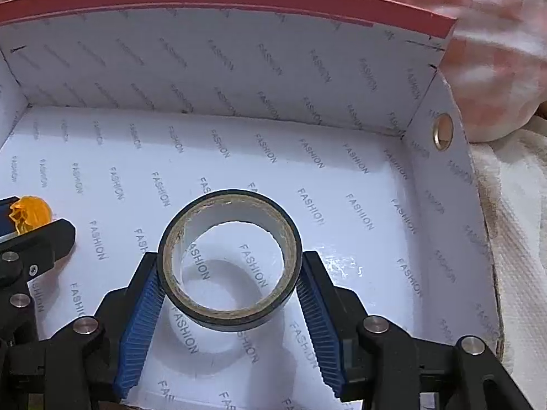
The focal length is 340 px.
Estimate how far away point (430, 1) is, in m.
0.14
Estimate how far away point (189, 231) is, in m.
0.12
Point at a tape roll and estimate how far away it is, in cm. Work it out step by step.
Pixel: (212, 209)
Edges: (179, 309), (281, 208)
Size in pixels = sqrt((281 - 179)^2 + (309 - 208)^2) = 144 px
Actual size ≈ 4.8 cm
Distance from the camera = focal length * actual size / size in pixels = 340 * 4.8 / 144 = 11.3 cm
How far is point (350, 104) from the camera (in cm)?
18.1
